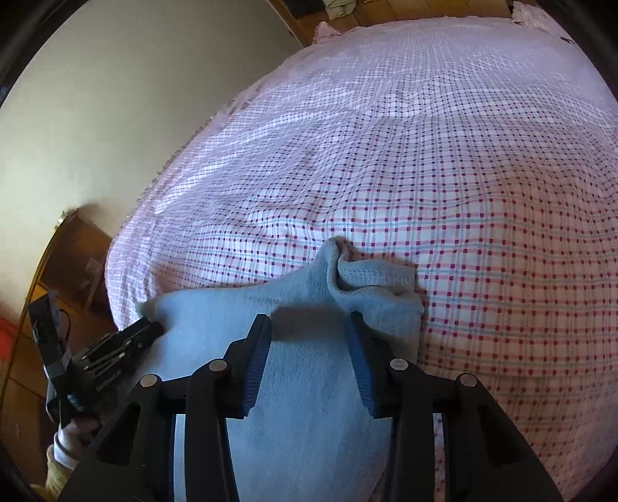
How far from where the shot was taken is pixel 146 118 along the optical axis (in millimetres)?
1202

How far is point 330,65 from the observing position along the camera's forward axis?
0.350 metres

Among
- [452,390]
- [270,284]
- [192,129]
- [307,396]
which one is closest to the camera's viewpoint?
[452,390]

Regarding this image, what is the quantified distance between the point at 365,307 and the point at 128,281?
0.376m

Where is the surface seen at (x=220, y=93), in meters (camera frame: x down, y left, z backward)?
(-1.464, 0.783, -1.626)

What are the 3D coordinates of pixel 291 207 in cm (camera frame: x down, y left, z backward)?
(-3.2, 1.0, -14.3)

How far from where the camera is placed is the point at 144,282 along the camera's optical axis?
239 mm

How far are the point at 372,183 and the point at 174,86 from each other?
208.5cm

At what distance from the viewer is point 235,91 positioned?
1.736 metres

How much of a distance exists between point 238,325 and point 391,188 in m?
0.109

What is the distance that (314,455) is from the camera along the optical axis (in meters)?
0.073

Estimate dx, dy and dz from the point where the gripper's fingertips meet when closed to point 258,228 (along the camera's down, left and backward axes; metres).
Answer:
(-0.056, 0.033, -0.019)

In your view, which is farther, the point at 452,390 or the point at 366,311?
the point at 366,311

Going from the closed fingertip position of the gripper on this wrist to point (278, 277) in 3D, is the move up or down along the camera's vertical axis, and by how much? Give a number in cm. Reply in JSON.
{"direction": "up", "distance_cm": 2.7}

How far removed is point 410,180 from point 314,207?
5.6 centimetres

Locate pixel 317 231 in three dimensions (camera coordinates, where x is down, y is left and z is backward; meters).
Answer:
(-0.014, -0.005, -0.121)

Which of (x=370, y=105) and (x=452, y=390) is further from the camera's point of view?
(x=370, y=105)

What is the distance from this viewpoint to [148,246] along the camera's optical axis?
10.96 inches

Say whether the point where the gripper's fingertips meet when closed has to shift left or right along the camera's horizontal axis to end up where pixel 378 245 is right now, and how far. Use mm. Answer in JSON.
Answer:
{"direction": "right", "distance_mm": 31}

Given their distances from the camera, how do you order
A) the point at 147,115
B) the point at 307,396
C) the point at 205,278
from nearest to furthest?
1. the point at 307,396
2. the point at 205,278
3. the point at 147,115

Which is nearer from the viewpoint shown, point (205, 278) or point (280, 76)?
point (205, 278)

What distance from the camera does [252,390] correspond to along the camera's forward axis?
6.9 centimetres

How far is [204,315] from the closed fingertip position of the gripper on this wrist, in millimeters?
71

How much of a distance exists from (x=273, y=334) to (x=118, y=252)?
18.94 inches

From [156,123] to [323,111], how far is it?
5.761 feet

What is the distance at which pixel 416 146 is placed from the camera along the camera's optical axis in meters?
0.128

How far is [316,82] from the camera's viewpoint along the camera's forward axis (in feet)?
0.982
